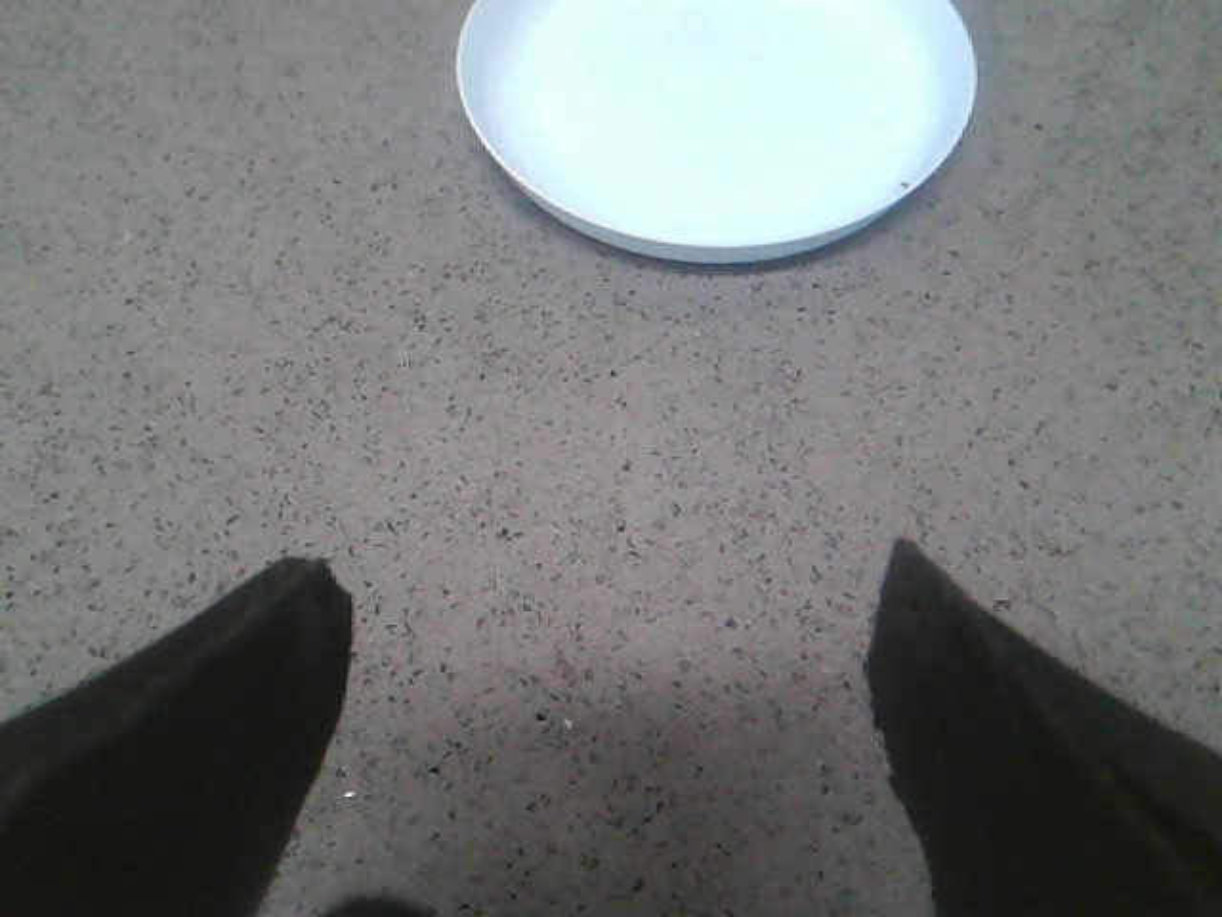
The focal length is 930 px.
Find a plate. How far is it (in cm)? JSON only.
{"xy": [715, 132], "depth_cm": 34.5}
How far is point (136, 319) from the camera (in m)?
0.305
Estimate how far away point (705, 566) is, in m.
0.258
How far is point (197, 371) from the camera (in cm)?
29.4
